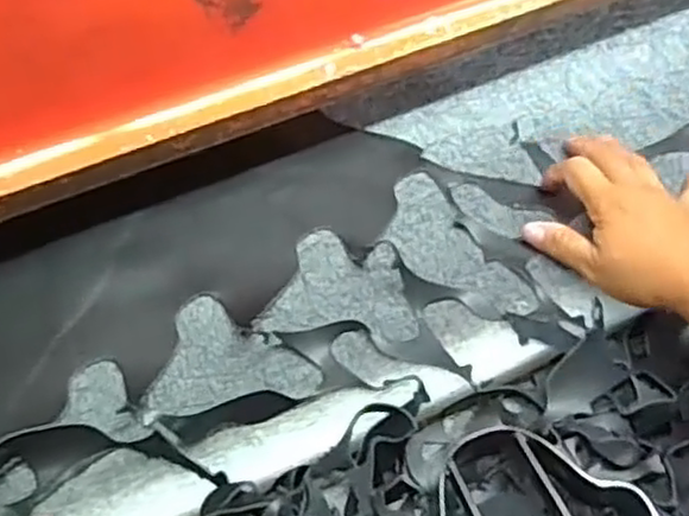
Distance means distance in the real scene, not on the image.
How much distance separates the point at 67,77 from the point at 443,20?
25.5 centimetres

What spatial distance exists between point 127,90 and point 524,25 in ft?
0.938

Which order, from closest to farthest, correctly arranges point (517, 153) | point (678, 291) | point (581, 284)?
point (678, 291)
point (581, 284)
point (517, 153)

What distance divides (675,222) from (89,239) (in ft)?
1.297

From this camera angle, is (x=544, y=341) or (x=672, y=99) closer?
(x=544, y=341)

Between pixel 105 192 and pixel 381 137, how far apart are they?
0.205m

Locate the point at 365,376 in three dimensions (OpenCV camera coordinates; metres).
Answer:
(0.013, 0.076, 0.510)

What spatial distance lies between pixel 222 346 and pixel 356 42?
0.224 m

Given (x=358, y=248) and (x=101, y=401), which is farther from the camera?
(x=358, y=248)

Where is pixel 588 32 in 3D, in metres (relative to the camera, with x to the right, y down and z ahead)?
(0.202, -0.187, 0.667)

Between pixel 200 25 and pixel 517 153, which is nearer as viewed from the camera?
pixel 200 25

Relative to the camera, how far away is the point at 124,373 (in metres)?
0.509

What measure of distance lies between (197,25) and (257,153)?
12.0 cm

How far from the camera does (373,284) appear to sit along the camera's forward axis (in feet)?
1.790

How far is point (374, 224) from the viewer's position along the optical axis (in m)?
0.570

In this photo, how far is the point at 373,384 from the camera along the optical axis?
1.665 feet

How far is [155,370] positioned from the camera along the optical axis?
510 mm

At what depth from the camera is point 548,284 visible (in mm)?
547

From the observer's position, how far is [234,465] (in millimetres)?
474

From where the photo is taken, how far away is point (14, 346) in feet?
1.681

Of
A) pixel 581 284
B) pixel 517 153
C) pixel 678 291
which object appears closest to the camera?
pixel 678 291

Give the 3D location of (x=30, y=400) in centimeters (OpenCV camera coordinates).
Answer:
(-19.1, 8.7, 49.2)

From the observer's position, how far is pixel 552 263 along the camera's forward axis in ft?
1.807
